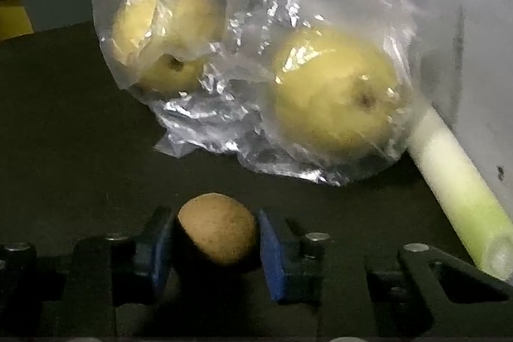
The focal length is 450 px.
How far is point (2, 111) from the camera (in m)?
0.256
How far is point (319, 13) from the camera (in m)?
0.167
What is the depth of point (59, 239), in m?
0.182
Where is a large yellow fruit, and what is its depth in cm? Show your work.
Pixel: (338, 98)
Edges: (273, 69), (396, 122)
Size in the image = √((396 - 273)² + (122 - 69)²) = 134 px
Physical size ≈ 5.2 cm
Depth = focal length · physical size / size in the image = 450 · 5.2 / 134 = 17.5 cm
